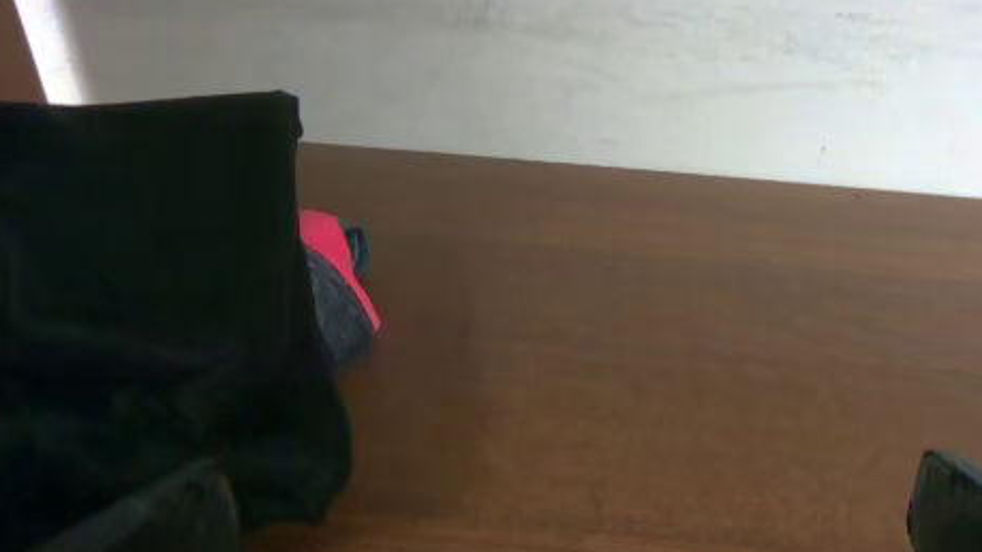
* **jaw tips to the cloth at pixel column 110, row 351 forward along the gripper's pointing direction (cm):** 11.6
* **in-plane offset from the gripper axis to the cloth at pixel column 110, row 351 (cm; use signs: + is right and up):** [-15.3, -5.8]
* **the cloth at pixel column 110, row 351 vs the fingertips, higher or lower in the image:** higher
